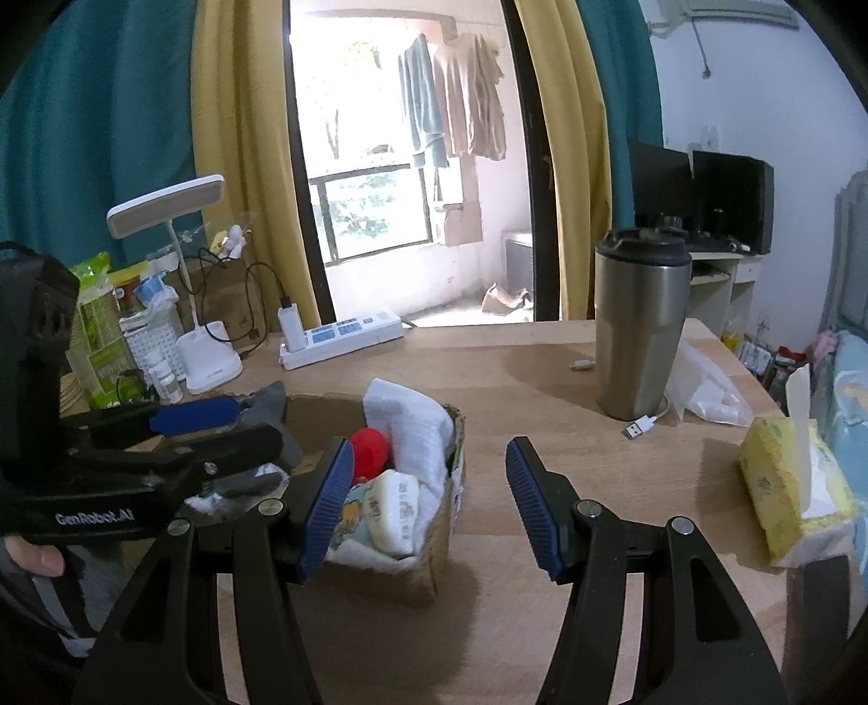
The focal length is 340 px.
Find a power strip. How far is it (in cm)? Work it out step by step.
Location: (363, 331)
Opposite edges: (279, 355), (399, 320)
Apparent span = √((399 − 279)² + (355 − 320)²) = 125 px
Actual span ≈ 18.6 cm
Depth = focal length × actual span ÷ apparent span = 340 × 18.6 ÷ 125 = 50.6 cm
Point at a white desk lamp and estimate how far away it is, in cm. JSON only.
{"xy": [212, 363], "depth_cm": 45.8}
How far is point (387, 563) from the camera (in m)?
0.131
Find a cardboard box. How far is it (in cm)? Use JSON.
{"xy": [314, 420], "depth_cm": 26.3}
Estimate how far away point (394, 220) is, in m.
2.318
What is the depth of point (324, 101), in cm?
155.8
